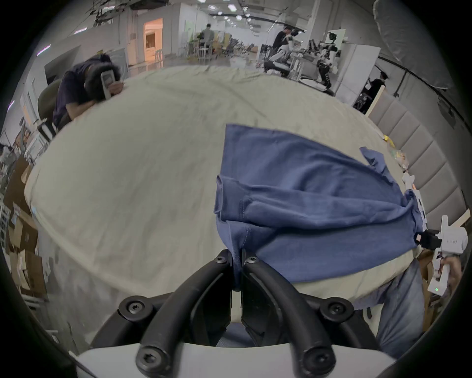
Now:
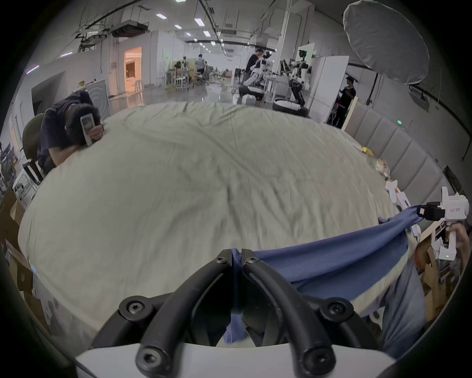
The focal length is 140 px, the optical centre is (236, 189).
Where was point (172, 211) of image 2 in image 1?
[183, 140]
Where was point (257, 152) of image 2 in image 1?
[276, 107]
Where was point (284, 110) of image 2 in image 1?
[308, 86]
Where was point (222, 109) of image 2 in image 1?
[245, 73]
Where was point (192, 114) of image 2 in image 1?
[214, 74]
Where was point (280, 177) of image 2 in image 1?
[298, 130]
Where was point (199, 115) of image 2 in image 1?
[221, 75]
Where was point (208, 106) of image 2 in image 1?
[231, 70]
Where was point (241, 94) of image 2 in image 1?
[266, 69]
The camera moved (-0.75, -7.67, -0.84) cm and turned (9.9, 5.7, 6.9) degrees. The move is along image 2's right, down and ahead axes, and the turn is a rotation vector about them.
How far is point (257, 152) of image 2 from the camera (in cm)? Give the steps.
In image 1: (276, 107)
Lens distortion: too large to triangulate
Depth: about 42.4 cm
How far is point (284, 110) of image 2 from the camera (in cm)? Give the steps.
In image 1: (308, 86)
Lens distortion: too large to triangulate
Depth: about 232.9 cm
